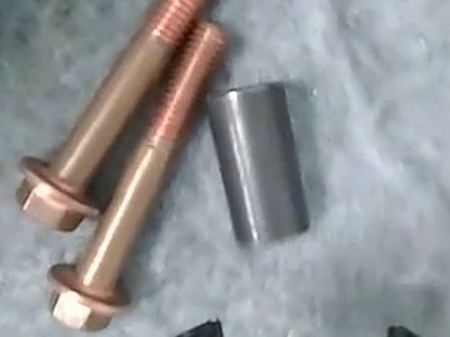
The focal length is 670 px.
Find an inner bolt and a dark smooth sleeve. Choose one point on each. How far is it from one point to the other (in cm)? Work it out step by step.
Inner bolt: pixel (141, 172), depth ≈ 15.3 cm
Dark smooth sleeve: pixel (256, 163), depth ≈ 14.9 cm
Difference across the image ≈ 2.7 cm
Depth difference = 15.3 - 14.9 = 0.4 cm
Total distance = √(difference across the image² + depth difference²) = √(2.7² + 0.4²) = 2.7 cm
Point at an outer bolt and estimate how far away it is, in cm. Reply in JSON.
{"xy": [132, 70], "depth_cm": 14.8}
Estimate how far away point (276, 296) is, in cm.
16.9
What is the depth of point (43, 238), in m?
0.16
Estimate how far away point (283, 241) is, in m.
0.17
